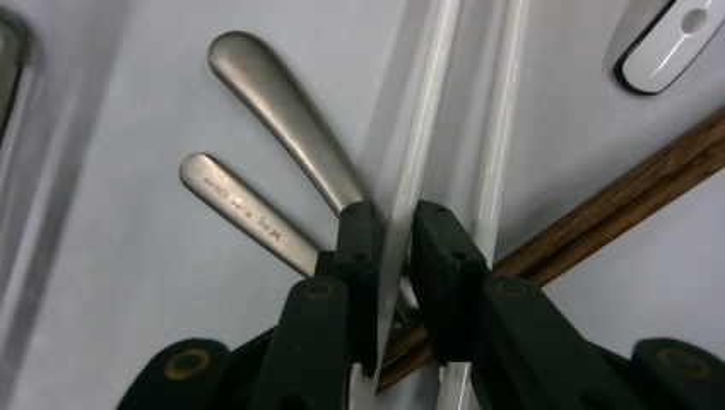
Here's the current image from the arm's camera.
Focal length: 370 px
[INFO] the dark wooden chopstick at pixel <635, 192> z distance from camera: 4.3 in
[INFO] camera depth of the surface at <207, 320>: 4.9 in
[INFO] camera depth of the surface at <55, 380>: 5.0 in
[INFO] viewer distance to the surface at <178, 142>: 4.6 in
